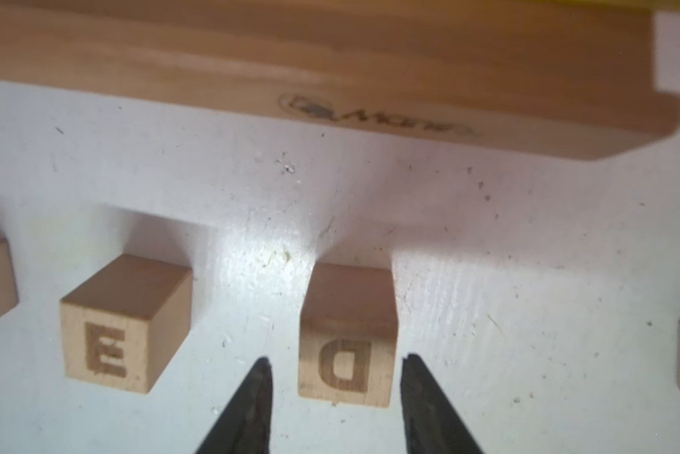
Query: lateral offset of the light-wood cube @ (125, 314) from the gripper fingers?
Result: 7.0 cm to the left
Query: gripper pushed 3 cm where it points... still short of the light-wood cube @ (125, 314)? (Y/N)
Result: N
